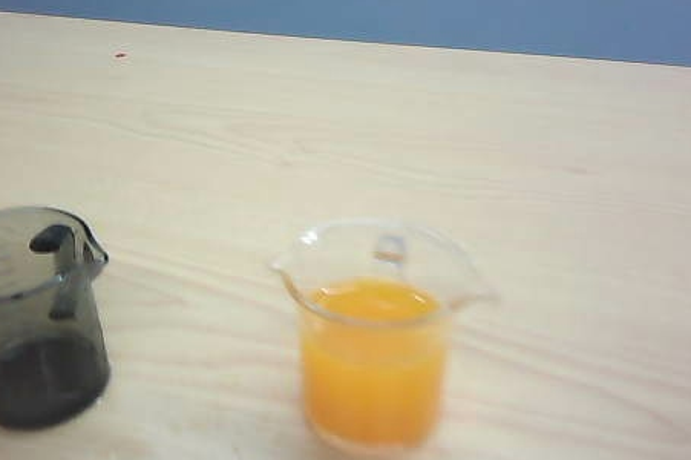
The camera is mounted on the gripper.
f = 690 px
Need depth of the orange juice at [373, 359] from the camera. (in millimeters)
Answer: The depth is 220 millimeters.
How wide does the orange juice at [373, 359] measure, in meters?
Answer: That'd be about 0.047 meters.
